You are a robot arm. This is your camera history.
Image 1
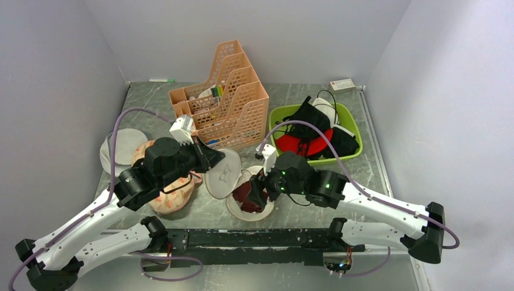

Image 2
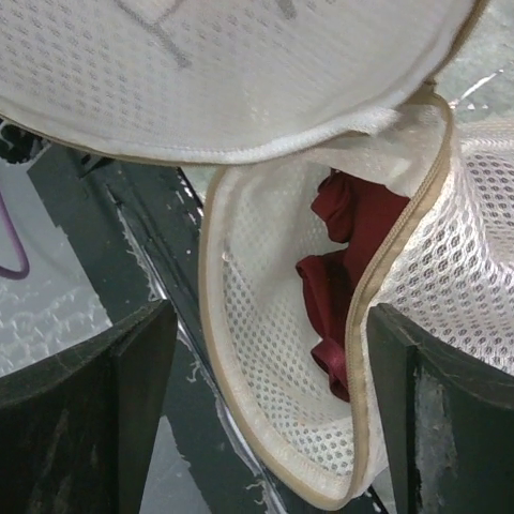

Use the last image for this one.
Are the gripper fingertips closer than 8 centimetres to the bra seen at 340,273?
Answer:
No
